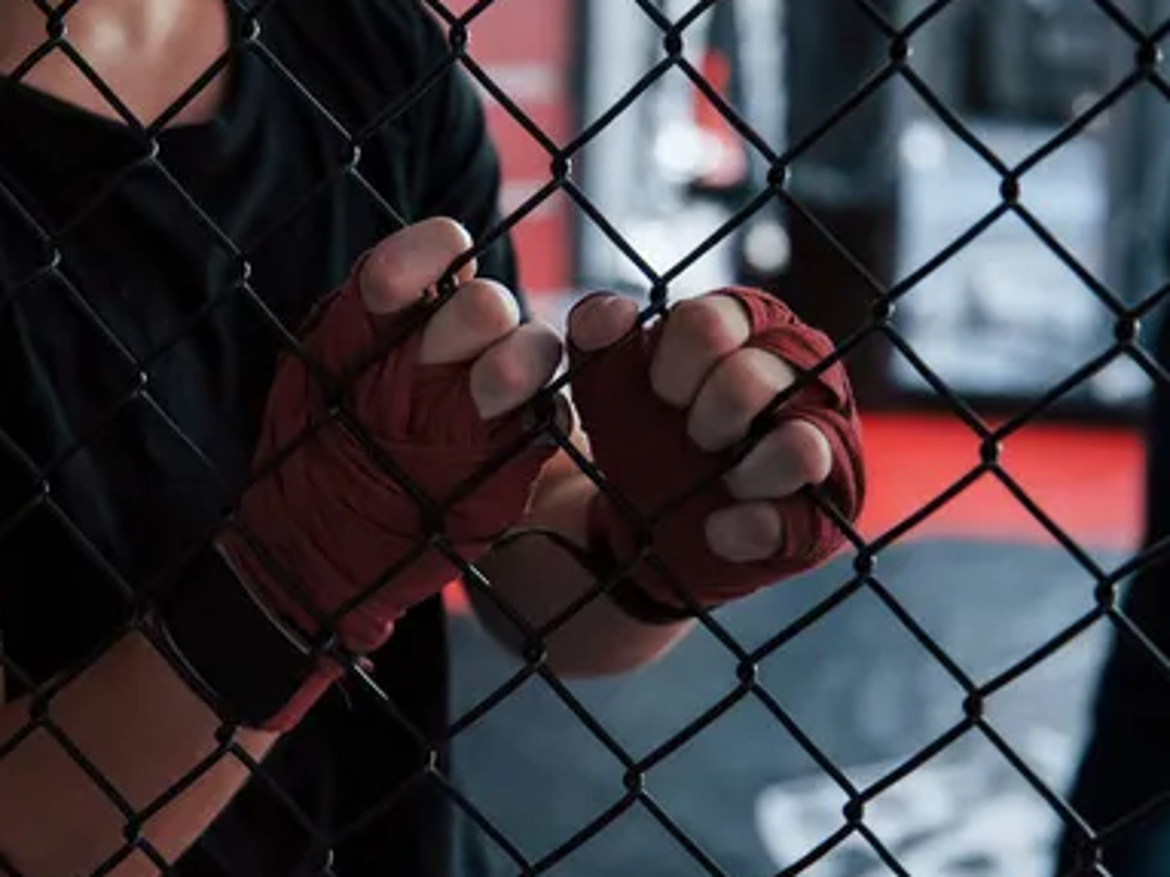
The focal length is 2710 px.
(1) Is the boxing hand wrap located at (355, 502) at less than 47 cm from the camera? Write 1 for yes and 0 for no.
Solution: 0
